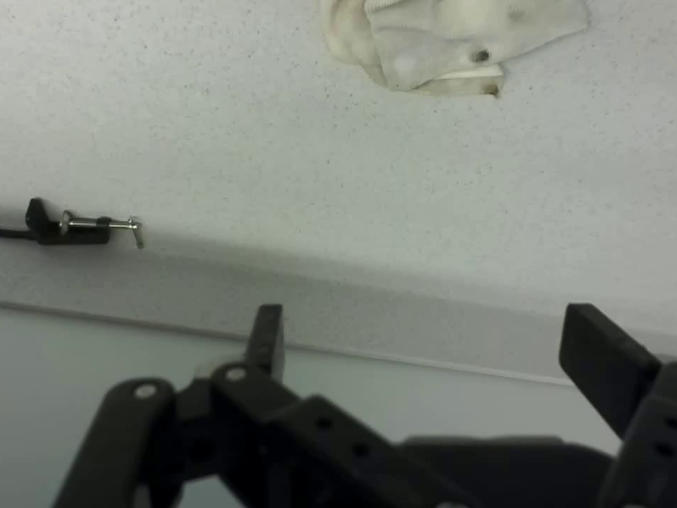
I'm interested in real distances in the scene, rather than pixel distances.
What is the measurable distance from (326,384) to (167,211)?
27.3 centimetres

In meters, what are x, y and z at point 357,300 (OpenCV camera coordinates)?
(0.025, 0.061, 0.672)

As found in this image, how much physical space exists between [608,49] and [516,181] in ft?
0.50

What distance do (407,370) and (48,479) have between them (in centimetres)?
39.6

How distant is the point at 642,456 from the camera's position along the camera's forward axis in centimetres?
8.5

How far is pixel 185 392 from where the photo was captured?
11.8cm

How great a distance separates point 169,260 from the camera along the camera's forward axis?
0.65 meters

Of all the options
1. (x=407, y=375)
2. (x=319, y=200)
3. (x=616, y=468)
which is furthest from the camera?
(x=407, y=375)

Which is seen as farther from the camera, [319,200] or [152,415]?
[319,200]

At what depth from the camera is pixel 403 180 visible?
0.55m

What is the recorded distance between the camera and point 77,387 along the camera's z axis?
1.779ft

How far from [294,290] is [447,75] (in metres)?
0.33

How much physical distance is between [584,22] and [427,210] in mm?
235

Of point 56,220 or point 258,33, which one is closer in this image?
point 258,33

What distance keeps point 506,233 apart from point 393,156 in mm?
179

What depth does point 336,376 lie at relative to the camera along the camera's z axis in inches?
23.86

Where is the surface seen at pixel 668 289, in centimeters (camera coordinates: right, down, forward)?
(42.8, 4.6, 68.7)

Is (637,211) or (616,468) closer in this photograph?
(616,468)

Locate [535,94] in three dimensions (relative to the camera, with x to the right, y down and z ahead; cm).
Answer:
(17.4, -14.2, 46.6)

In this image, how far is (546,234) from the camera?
61.0 centimetres

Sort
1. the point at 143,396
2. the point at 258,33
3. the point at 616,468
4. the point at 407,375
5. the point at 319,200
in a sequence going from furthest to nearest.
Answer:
the point at 407,375, the point at 319,200, the point at 258,33, the point at 143,396, the point at 616,468

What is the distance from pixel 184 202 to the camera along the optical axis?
58.5cm

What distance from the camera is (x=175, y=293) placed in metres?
0.62
